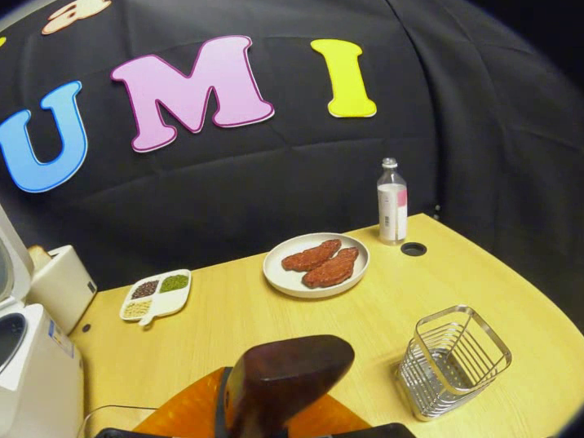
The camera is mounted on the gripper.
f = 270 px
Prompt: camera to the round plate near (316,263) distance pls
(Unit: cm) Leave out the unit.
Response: 48.8

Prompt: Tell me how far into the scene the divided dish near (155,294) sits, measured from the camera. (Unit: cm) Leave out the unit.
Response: 46.5

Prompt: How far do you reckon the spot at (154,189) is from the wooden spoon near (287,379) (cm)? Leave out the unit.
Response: 63.9

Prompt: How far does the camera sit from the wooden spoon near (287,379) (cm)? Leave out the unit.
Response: 4.9

